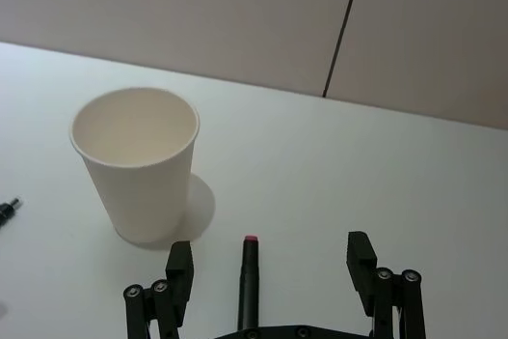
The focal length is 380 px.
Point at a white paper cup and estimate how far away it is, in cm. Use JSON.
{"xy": [133, 135], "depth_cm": 31.6}
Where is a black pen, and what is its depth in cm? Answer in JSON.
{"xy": [3, 212], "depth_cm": 31.8}
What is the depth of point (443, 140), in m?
0.48
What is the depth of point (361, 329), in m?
0.30
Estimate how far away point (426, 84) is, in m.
0.48
